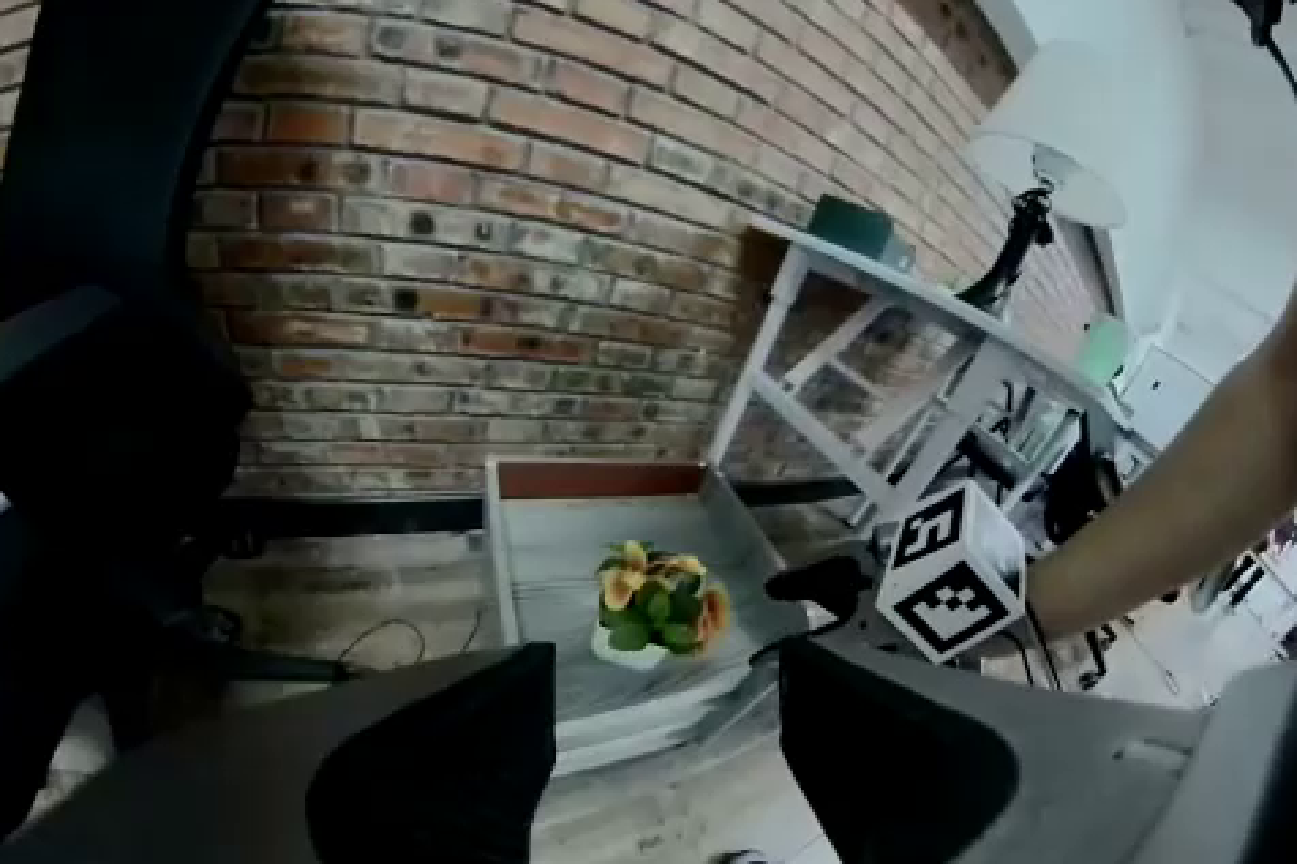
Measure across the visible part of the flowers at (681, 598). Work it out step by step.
Physical span: about 10.5 cm
Edge pixels: (598, 598), (728, 598)
Apparent span = 728 - 598 = 130 px
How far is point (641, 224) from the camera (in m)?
0.641
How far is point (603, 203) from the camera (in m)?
0.593
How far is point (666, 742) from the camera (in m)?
0.571
